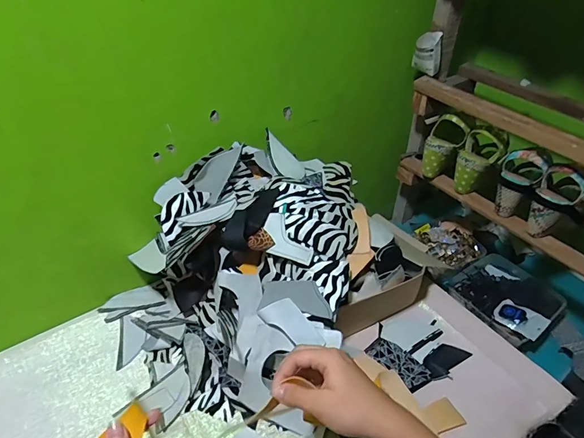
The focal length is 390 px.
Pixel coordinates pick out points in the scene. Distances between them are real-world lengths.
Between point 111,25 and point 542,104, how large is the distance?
0.82 metres

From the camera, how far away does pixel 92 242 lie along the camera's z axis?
2.316 ft

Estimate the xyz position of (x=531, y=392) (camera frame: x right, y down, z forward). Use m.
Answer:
(0.390, 0.281, 0.608)

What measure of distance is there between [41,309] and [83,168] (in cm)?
27.0

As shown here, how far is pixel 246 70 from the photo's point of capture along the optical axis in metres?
0.67

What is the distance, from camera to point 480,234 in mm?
1145

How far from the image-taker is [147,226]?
72.7 centimetres

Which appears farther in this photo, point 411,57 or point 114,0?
point 411,57

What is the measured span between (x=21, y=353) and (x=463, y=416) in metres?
0.73

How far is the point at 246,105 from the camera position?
705 mm

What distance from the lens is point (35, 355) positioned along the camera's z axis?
0.69 meters

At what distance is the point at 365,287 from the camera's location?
638mm

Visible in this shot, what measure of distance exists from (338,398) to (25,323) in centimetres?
60.7

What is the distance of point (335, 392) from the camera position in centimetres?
34.5

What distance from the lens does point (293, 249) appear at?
23.94 inches

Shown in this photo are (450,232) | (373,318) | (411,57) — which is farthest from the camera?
(450,232)

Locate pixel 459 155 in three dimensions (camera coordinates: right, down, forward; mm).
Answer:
(356, -134, 806)

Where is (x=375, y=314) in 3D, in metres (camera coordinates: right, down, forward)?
(0.160, 0.181, 0.730)

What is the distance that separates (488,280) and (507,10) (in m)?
0.76

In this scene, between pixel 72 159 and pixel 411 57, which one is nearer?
pixel 72 159

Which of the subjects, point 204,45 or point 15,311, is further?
point 15,311

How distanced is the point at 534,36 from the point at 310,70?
0.72m

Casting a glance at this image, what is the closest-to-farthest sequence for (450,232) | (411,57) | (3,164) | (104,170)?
1. (3,164)
2. (104,170)
3. (411,57)
4. (450,232)
